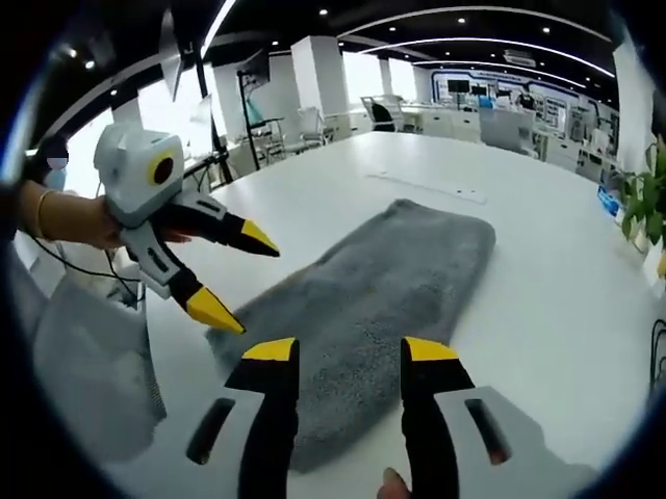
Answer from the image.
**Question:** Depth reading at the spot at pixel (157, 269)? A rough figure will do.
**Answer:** about 0.13 m

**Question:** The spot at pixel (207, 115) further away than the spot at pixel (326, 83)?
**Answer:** no

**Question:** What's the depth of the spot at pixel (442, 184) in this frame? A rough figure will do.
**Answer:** about 0.45 m

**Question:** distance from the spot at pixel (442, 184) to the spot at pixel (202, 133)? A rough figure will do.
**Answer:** about 0.88 m

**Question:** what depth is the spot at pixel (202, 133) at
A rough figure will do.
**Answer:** about 0.67 m

